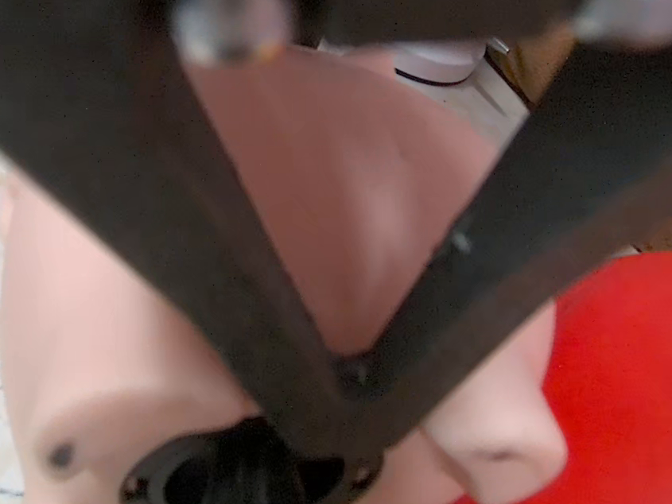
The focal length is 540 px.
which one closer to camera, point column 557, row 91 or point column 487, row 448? point column 557, row 91
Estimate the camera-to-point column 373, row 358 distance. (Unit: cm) 6.9 cm
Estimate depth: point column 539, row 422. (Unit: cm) 7.8 cm
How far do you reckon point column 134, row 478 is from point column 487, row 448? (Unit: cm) 5.1 cm
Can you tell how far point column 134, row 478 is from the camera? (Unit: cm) 8.3 cm
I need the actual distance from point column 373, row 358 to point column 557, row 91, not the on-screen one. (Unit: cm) 3.5 cm
